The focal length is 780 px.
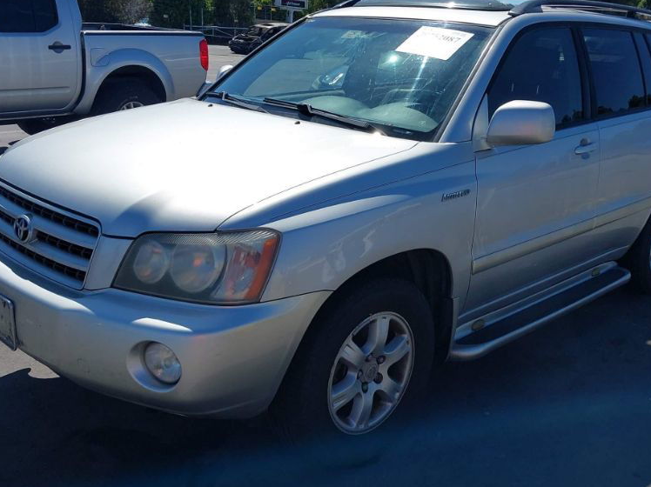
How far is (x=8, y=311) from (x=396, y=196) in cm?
154

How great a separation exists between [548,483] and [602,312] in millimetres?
2208

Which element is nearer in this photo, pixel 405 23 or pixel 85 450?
pixel 85 450

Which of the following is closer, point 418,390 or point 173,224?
point 173,224

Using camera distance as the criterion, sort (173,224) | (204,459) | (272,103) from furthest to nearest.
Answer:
1. (272,103)
2. (204,459)
3. (173,224)

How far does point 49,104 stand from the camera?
840 cm

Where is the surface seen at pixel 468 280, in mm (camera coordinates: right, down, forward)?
(647, 167, 3505)

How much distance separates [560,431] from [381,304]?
1182 mm

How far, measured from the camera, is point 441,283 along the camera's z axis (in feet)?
11.4

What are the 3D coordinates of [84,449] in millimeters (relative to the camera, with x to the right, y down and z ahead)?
(-980, 839, 3256)

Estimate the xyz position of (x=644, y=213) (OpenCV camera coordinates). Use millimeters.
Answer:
(2032, -191, 4893)

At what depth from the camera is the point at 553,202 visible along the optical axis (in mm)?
3922

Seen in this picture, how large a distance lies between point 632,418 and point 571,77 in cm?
182

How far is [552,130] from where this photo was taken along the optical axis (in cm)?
345

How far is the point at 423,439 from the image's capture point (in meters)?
3.45

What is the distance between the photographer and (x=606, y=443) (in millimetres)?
3495

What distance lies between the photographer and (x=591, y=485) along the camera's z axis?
317 cm

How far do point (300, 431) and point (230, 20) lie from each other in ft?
160

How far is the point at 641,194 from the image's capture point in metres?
4.79

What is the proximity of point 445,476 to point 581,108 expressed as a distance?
86.1 inches

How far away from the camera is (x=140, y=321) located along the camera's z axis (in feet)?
8.70

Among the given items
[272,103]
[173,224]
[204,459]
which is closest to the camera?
[173,224]

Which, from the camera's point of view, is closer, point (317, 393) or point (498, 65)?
point (317, 393)
